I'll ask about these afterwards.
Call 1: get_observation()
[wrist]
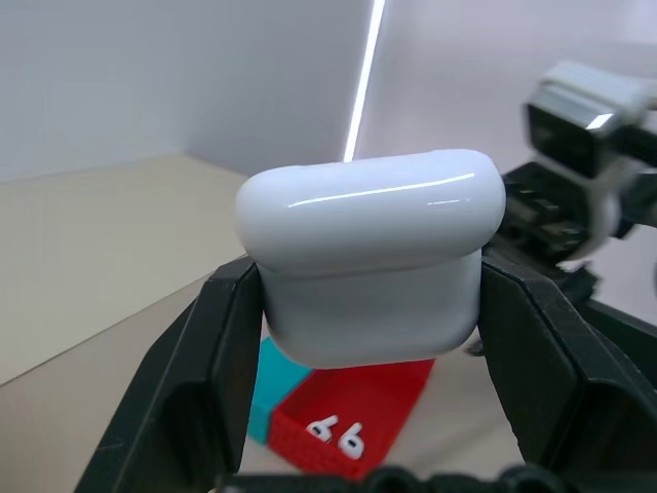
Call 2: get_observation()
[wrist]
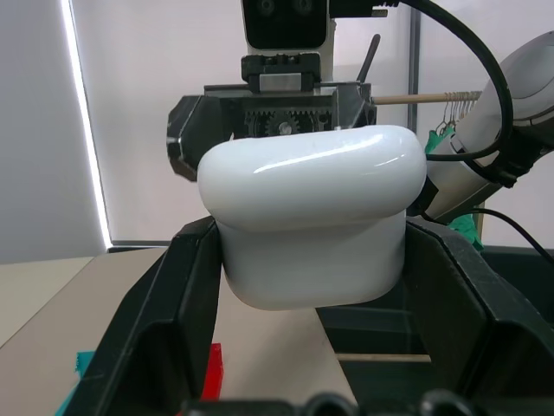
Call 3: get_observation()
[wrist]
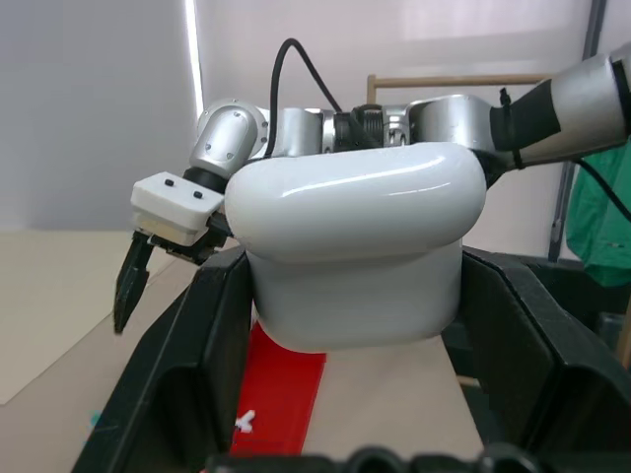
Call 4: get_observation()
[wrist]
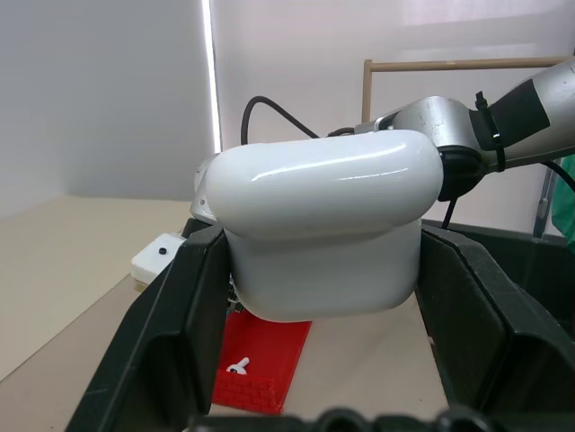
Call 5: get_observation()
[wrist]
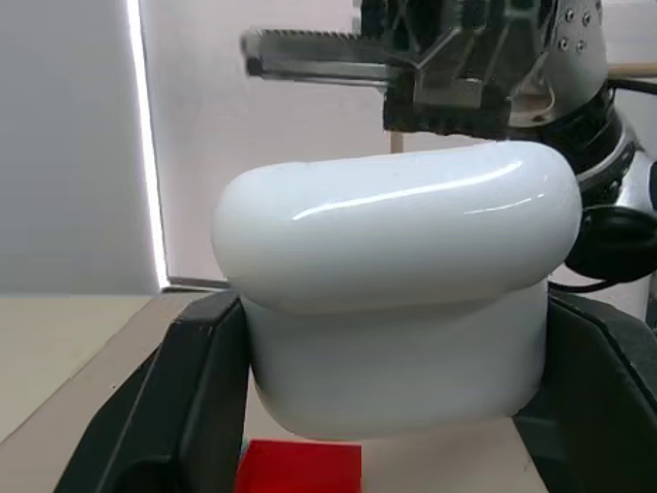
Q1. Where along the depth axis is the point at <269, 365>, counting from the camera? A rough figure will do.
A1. approx. 9 cm

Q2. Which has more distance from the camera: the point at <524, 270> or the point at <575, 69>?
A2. the point at <575, 69>

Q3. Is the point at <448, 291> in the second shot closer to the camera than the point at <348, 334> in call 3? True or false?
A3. true

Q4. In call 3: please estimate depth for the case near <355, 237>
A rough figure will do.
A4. approx. 8 cm

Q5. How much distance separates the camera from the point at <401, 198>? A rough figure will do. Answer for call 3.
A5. approx. 7 cm

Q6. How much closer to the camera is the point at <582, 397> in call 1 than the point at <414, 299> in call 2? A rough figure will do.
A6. 3 cm

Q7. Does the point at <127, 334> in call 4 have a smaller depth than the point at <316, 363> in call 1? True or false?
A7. true

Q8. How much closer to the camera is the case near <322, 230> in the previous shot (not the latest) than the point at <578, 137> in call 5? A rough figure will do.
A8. 21 cm

